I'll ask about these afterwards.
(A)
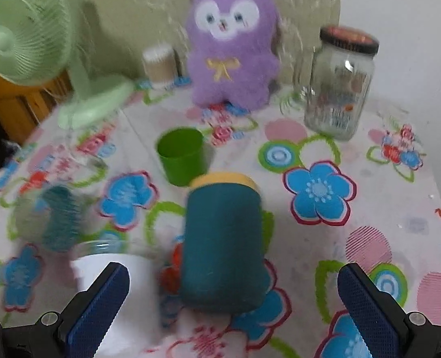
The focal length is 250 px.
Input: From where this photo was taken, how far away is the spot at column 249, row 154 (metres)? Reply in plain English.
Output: I'd estimate 0.303 m.
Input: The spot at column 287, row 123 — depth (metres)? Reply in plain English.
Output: Its depth is about 0.337 m.
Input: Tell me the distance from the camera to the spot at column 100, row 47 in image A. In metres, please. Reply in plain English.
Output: The camera is 0.443 m from the spot at column 100, row 47 in image A.
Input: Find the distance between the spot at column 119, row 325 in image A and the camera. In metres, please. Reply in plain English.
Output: Estimated at 0.141 m.
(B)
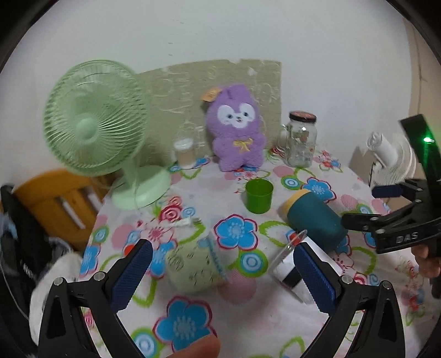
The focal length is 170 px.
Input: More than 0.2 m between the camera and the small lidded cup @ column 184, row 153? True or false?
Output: true
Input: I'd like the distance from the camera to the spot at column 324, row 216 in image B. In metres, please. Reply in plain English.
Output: The camera is 0.222 m from the spot at column 324, row 216 in image B.
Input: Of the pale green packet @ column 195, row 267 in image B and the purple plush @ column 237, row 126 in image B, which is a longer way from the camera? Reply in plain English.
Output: the purple plush
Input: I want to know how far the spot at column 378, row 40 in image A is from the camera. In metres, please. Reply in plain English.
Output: Estimated at 0.301 m.
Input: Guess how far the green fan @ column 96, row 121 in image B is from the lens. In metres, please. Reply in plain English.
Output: I'd estimate 0.190 m.
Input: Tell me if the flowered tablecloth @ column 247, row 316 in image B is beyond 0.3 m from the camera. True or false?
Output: false
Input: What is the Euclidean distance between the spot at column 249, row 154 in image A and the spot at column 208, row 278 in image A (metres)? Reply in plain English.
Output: About 0.180 m.
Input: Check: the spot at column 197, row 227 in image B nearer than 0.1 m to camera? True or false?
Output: false
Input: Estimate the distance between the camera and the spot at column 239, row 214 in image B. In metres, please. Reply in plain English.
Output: Roughly 0.315 m from the viewpoint.
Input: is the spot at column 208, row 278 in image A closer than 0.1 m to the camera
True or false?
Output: false
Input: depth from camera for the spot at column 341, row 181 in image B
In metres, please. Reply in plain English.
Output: That's 0.361 m.
